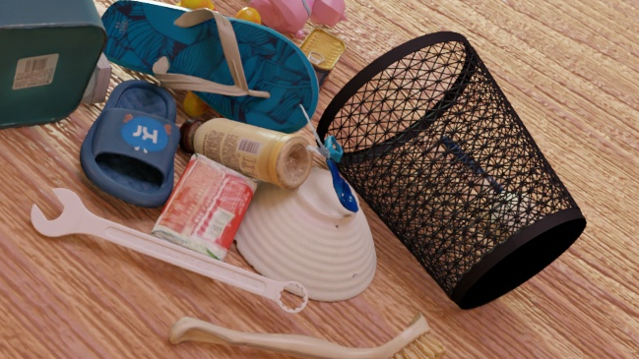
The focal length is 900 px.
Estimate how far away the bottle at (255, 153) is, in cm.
97.1
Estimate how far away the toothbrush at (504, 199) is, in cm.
120.1
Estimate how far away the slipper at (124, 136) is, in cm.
97.5
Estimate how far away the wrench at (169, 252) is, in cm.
85.2
